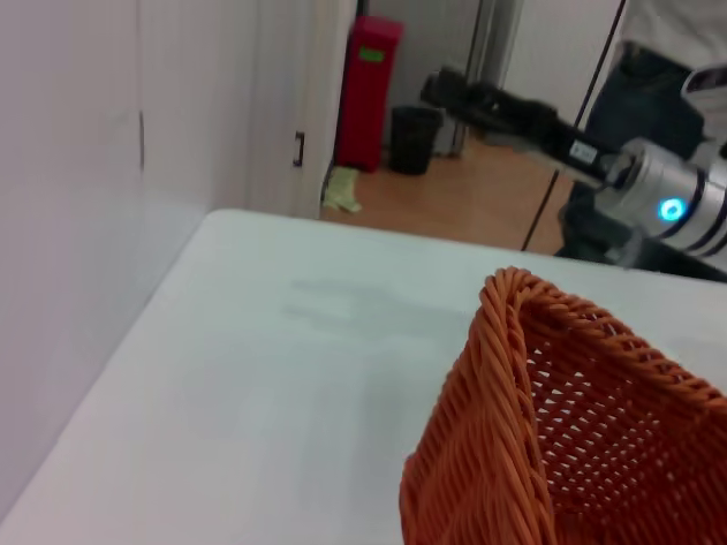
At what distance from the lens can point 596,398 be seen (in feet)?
1.232

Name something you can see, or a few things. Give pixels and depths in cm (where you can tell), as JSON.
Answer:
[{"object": "black bin", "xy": [411, 136]}, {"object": "wall", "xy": [77, 228], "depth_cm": 44.1}, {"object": "table", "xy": [285, 366], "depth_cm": 55.6}, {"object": "red bin", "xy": [371, 90]}]

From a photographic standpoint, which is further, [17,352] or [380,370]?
[380,370]

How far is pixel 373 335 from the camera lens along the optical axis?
612 mm

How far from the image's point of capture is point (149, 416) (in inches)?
19.11

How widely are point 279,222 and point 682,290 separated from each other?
460mm

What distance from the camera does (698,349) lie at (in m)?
0.695

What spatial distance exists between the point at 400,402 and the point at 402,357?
0.061 meters

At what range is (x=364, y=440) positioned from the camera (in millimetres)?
493

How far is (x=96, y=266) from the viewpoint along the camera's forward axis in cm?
48.1

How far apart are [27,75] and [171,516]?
0.255 meters

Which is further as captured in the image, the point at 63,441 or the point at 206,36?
the point at 206,36

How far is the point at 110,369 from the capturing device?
0.522 meters

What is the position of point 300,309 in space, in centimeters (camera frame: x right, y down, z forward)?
(-5.7, 3.3, 63.4)

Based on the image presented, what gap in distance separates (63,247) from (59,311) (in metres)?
0.041

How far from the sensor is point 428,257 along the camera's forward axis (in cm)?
76.0

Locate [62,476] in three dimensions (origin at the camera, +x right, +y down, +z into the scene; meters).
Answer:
(-0.183, 0.125, 0.430)

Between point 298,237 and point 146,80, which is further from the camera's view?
point 298,237
